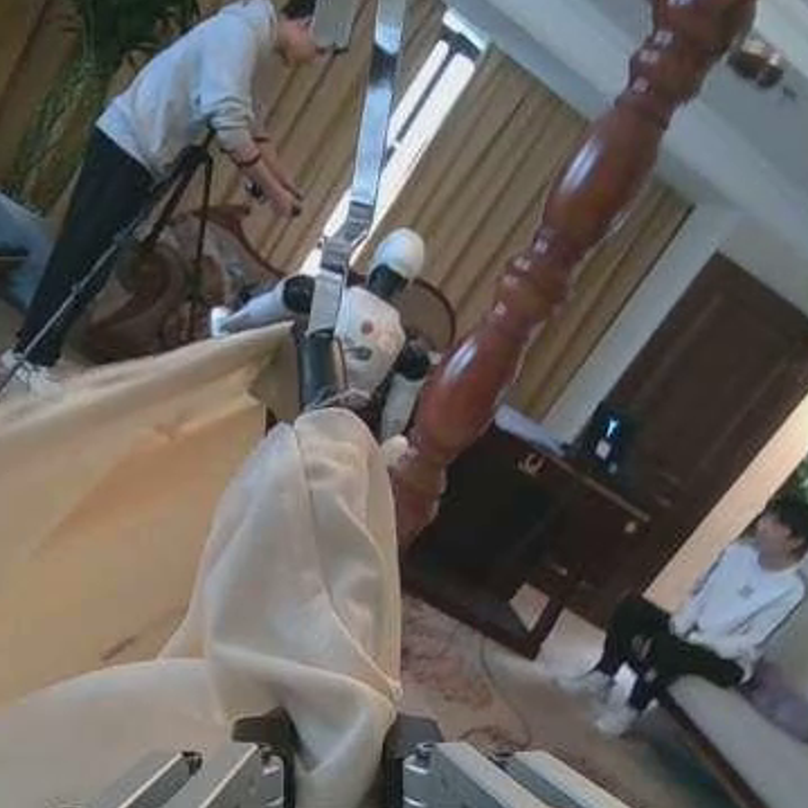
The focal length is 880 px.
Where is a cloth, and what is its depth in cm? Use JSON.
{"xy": [194, 88], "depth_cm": 279.8}
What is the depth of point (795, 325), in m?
4.595
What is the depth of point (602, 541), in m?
3.689
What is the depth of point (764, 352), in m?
4.636
